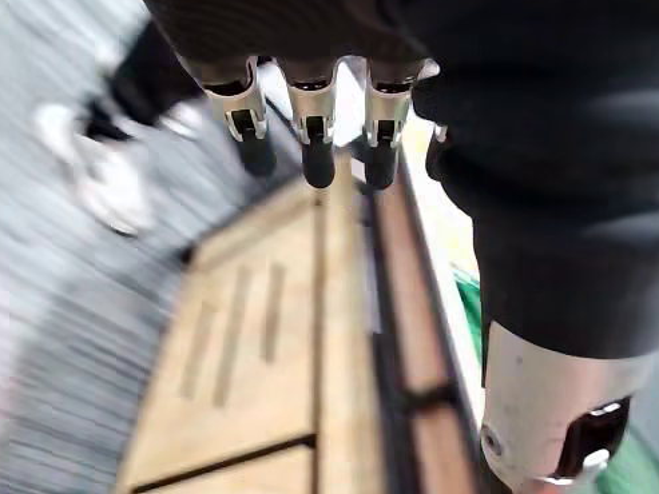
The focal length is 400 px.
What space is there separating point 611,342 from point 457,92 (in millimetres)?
44

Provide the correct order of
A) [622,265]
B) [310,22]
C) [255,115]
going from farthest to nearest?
[255,115], [310,22], [622,265]

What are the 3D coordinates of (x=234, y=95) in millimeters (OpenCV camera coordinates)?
(-28, -46, 130)

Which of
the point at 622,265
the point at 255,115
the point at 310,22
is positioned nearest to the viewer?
the point at 622,265

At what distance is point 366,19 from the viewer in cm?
6.8

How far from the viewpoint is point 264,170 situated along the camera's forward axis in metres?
0.174

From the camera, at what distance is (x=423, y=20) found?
0.187ft

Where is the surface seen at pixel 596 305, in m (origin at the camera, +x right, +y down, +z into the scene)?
(0.039, 0.008, 0.056)

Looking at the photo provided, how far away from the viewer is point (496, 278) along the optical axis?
66 mm

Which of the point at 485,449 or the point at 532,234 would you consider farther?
the point at 485,449

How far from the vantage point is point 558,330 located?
6.1 centimetres

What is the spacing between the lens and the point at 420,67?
11.9cm

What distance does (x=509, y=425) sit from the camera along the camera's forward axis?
78 millimetres

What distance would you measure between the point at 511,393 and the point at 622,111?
5.3 cm

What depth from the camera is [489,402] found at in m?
0.082

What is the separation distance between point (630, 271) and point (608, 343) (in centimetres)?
1.4

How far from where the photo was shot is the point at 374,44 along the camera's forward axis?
7.8 centimetres

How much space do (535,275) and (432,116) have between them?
0.030m

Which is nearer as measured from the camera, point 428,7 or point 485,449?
point 428,7

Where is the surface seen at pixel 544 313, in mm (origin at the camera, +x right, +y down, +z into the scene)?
(34, 11, 61)

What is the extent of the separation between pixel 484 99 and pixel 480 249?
2.4cm

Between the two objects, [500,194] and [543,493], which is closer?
[500,194]
